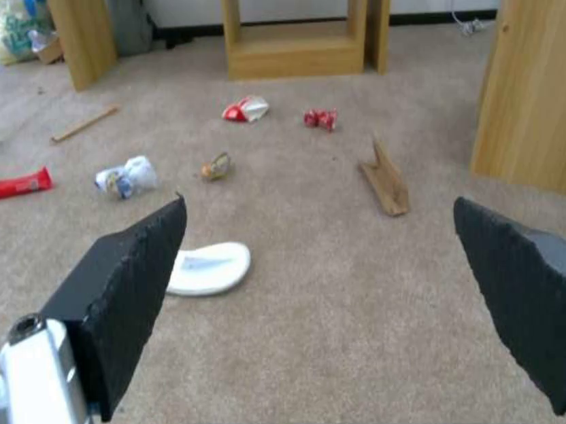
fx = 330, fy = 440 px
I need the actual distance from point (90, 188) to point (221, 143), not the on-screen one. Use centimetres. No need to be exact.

The estimated distance from point (221, 143) to point (90, 188) is 39 cm.

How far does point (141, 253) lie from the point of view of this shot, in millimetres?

Point (141, 253) is at a depth of 87 mm.

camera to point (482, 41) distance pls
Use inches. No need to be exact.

Point (482, 41) appears at a camera distance of 65 in.

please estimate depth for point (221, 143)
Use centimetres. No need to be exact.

The depth of point (221, 143) is 108 cm.

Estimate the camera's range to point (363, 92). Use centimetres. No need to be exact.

The z-distance from the camera to point (363, 92) is 129 cm.

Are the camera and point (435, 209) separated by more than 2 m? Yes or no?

No

